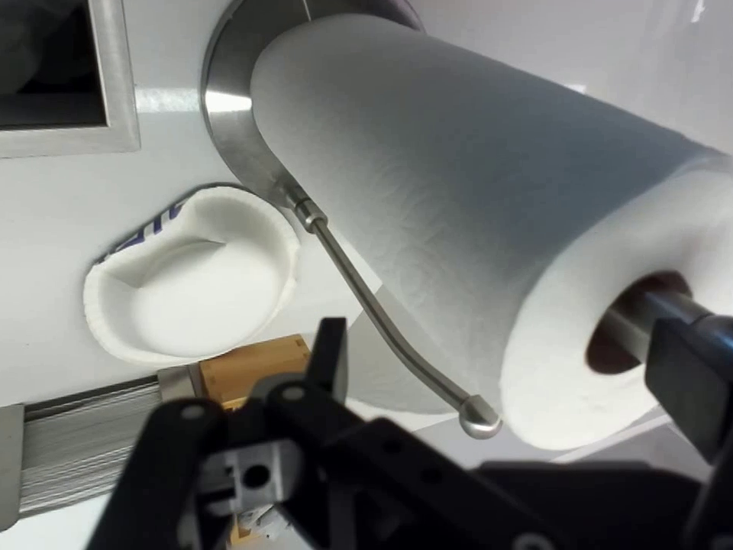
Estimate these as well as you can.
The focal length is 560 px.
1. What depth does the camera see the paper bowl at? Measure in millimetres.
I'd estimate 388 mm.
2. From end to end, how long is the paper bowl? Measure in millimetres.
Around 158 mm long.
3. Find the true width of the paper bowl. Measure in millimetres.
Somewhere near 111 mm.
